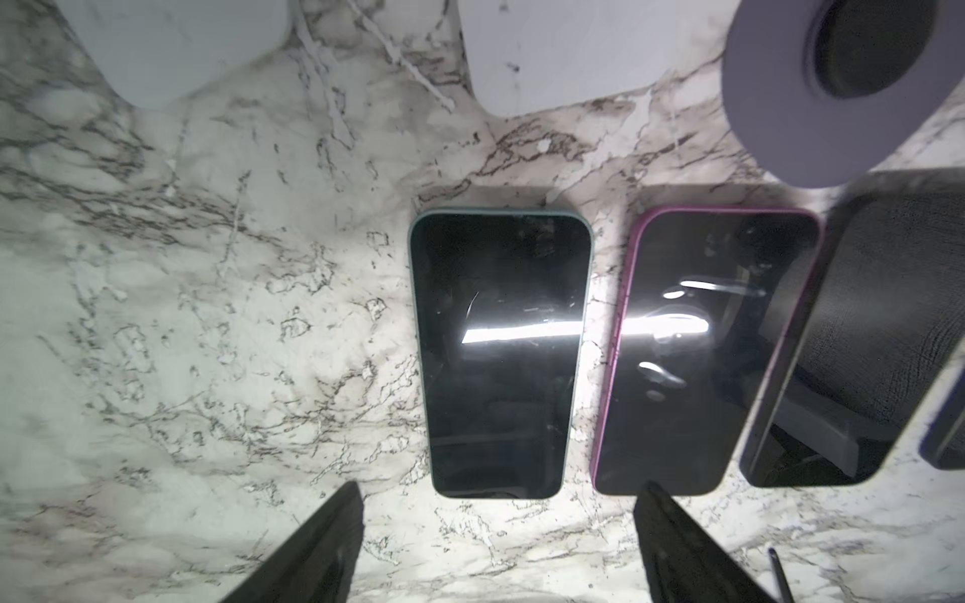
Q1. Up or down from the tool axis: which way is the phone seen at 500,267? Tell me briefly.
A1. The gripper should go up.

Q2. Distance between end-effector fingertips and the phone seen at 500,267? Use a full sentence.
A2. From the end effector fingertips to the phone seen at 500,267 it is 0.075 m.

